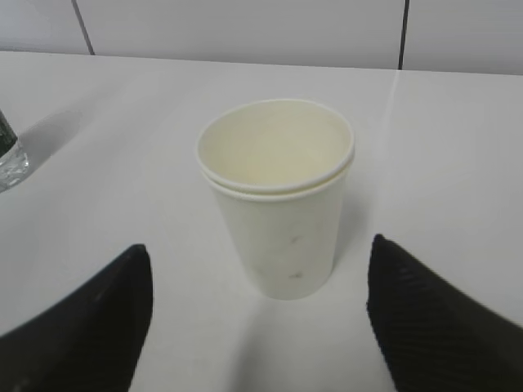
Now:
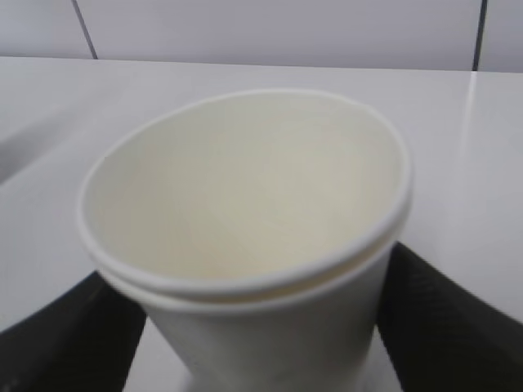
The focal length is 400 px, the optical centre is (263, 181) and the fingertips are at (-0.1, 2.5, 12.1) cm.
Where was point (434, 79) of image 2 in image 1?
[369, 75]
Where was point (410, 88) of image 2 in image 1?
[353, 82]
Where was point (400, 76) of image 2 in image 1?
[345, 72]
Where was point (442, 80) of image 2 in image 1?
[375, 76]
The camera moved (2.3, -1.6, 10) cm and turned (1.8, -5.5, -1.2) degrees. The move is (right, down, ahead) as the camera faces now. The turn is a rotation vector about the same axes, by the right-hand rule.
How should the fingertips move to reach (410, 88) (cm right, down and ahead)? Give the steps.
Match in image 1: (353, 82)
Lens distortion: small
Without the rotation = (353, 82) rotated by (-1.8, 5.5, 1.2) degrees = (396, 95)
Parallax in x = 396 - 410 = -14 px
Pixels from centre = 396 - 263 = 133 px
Depth = (focal length × move right - pixels from centre × move ahead) / parallax = (400 × 2.3 - 133 × 10) / (-14) = (920 - 1330) / (-14) = -410 / (-14) = 29.3 cm
Right of the camera = (x - centre x) × depth / focal length = (410 - 263) × 29.3 / 400 = 10.8 cm
Down from the camera = (y - centre y) × depth / focal length = (88 - 181) × 29.3 / 400 = -6.8 cm
From the fingertips = (right, down, depth) - fingertips = (10.8, -6.8, 29.3) - (-0.1, 2.5, 12.1) = (10.9, -9.3, 17.2) cm
Would closing now pinch that exact spot? no
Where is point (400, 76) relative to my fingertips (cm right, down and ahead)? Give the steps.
Match in image 1: (345, 72)
Lens distortion: small, but the shift is too small to rely on once the turn is undone
Depth by eye ≈ 31.3 cm
Right of the camera ≈ 10.6 cm
Down from the camera ≈ -8.1 cm
From the fingertips = (right, down, depth) - fingertips = (10.6, -8.1, 31.3) - (-0.1, 2.5, 12.1) = (10.7, -10.6, 19.2) cm
Would closing now pinch that exact spot? no
